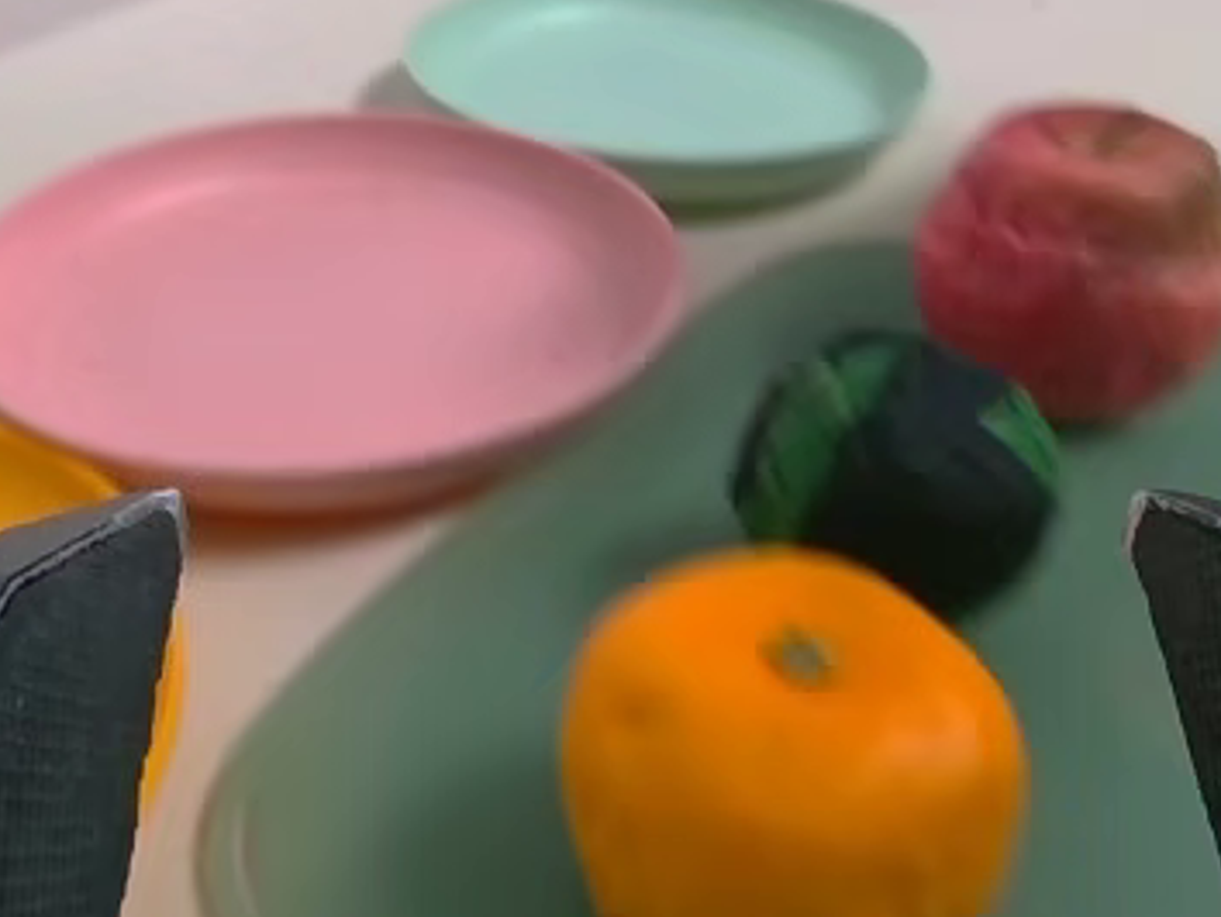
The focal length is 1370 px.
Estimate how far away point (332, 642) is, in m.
0.27
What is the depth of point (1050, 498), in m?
0.25
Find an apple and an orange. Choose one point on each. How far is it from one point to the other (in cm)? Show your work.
Apple: pixel (1081, 243), depth ≈ 30.0 cm
Orange: pixel (791, 753), depth ≈ 17.8 cm
Difference across the image ≈ 12.0 cm
Depth difference = 30.0 - 17.8 = 12.2 cm
Distance = sqrt(difference across the image^2 + depth difference^2) = sqrt(12.0^2 + 12.2^2) = 17.1 cm
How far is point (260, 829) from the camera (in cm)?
23.0
